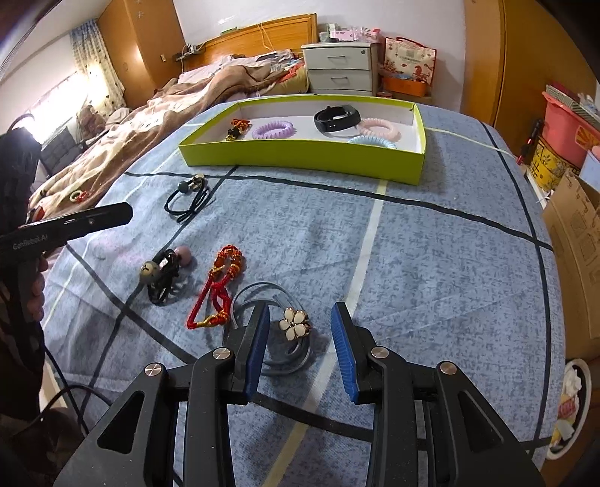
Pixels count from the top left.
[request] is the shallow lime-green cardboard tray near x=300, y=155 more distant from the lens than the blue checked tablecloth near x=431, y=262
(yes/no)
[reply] yes
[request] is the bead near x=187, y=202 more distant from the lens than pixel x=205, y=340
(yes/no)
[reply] yes
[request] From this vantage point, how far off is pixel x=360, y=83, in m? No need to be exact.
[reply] around 1.06 m
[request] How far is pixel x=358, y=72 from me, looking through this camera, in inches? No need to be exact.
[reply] around 40 in
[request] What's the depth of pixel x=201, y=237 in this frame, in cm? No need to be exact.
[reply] around 18 cm
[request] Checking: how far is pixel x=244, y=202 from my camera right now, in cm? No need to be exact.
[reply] around 19 cm
